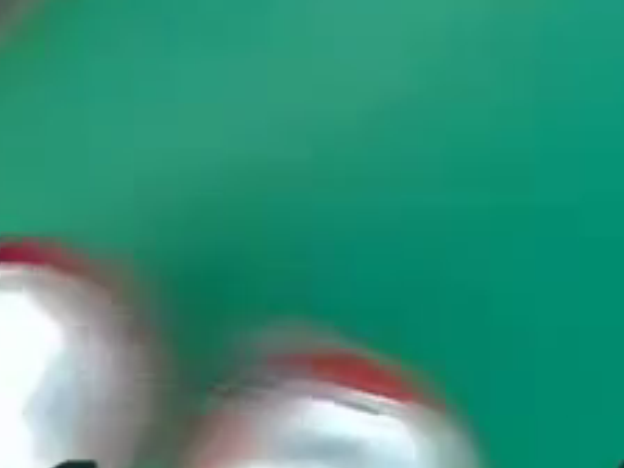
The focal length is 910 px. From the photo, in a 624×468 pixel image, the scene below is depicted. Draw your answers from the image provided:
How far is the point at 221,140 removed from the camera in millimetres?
296

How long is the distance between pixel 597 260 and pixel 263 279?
0.377ft

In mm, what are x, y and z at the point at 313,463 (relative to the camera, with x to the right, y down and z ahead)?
(0, 46, 175)

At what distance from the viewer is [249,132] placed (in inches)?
11.72

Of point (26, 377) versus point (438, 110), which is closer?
point (26, 377)

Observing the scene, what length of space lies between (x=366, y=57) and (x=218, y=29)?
49 millimetres

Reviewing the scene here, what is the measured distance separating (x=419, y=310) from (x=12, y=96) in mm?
148

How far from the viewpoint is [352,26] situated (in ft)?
0.998

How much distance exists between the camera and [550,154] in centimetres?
31.2

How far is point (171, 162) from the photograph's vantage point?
0.294m

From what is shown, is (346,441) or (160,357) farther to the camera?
(160,357)

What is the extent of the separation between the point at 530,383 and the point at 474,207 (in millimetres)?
63

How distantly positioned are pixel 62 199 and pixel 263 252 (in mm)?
66

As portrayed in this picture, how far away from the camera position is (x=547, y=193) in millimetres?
312

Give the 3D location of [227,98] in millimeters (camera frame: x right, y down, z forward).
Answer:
(-28, -43, 297)

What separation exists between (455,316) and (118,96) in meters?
0.132

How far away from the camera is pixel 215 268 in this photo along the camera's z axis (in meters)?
0.294

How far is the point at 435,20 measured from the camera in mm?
308

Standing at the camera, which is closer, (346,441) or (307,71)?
(346,441)

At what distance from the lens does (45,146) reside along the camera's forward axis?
11.34 inches

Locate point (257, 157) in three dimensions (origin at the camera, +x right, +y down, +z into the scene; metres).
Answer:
(-0.018, -0.024, 0.298)
